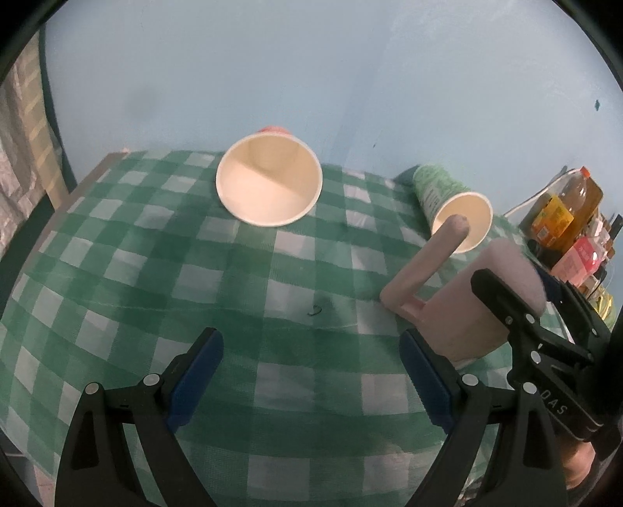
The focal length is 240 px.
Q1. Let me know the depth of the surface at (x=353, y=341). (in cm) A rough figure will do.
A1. 16

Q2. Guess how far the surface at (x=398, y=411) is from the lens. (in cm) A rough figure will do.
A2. 13

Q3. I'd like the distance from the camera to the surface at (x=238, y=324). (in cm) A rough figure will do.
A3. 15

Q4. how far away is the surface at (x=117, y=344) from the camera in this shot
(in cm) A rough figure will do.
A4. 12

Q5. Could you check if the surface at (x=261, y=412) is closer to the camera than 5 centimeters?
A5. no

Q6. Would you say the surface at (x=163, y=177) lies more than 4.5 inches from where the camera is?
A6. yes

